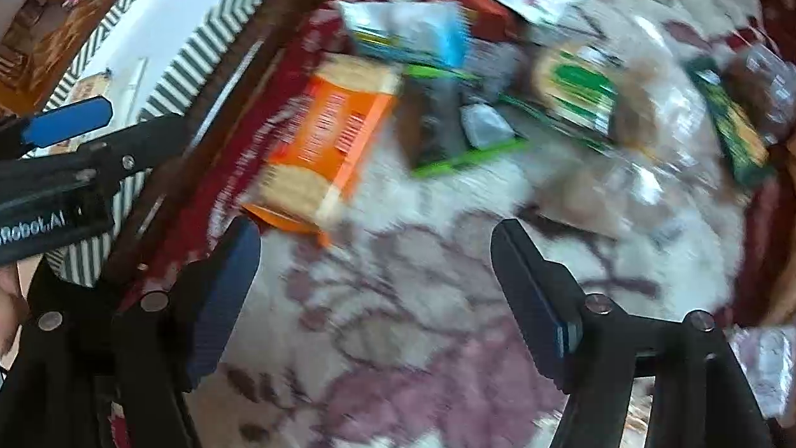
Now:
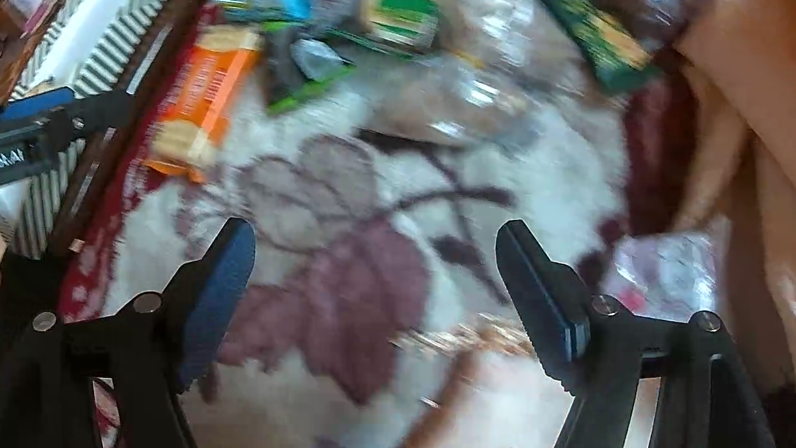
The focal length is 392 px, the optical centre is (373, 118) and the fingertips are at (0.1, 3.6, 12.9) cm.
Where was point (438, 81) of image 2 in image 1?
[614, 173]
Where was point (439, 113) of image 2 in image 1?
[612, 206]
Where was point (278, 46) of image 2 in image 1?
[438, 103]
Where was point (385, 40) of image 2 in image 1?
[566, 120]
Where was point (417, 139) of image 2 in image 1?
[584, 229]
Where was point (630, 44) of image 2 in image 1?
[755, 141]
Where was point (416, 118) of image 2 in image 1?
[591, 209]
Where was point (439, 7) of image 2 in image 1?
[618, 90]
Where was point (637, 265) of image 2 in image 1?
[741, 352]
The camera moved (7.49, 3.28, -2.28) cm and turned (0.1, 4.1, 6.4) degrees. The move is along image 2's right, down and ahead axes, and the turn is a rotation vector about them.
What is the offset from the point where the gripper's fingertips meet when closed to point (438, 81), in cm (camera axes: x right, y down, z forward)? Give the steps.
Match in image 1: (614, 173)
Lens distortion: too large to triangulate
Depth ≈ 18.2 cm
Right of the camera = (x - centre x) × depth / focal length = (438 - 373) × 18.2 / 392 = 3.0 cm
Down from the camera = (y - centre y) × depth / focal length = (81 - 118) × 18.2 / 392 = -1.7 cm
From the fingertips = (right, down, depth) - fingertips = (3.0, -1.7, 18.2) - (0.1, 3.6, 12.9) = (2.9, -5.3, 5.3) cm
Between the fingers? no
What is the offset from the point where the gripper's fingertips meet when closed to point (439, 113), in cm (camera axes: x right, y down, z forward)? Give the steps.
Match in image 1: (612, 206)
Lens distortion: too large to triangulate
Depth ≈ 18.3 cm
Right of the camera = (x - centre x) × depth / focal length = (439 - 373) × 18.3 / 392 = 3.1 cm
Down from the camera = (y - centre y) × depth / focal length = (113 - 118) × 18.3 / 392 = -0.2 cm
From the fingertips = (right, down, depth) - fingertips = (3.1, -0.2, 18.3) - (0.1, 3.6, 12.9) = (3.0, -3.8, 5.4) cm
Between the fingers? no
